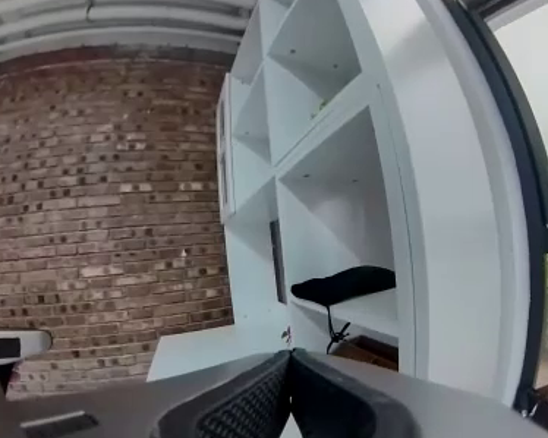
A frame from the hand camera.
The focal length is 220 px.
How much more remote from the camera is the surface at (126, 93) than the surface at (292, 47) in cm? Return JSON. Answer: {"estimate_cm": 64.0}
Now determine: the surface at (355, 281) or the surface at (290, 248), which is farther from the camera? Return JSON. Answer: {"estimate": "surface at (290, 248)"}
The surface at (355, 281) from the surface at (180, 93), distance in cm? Return JSON. Answer: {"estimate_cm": 142.0}
In this picture, how far from the camera is the surface at (180, 93) in cm? Return JSON. Answer: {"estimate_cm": 122.4}
Which is at less depth: the surface at (211, 191) or the surface at (394, 238)? Return JSON. Answer: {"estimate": "surface at (394, 238)"}
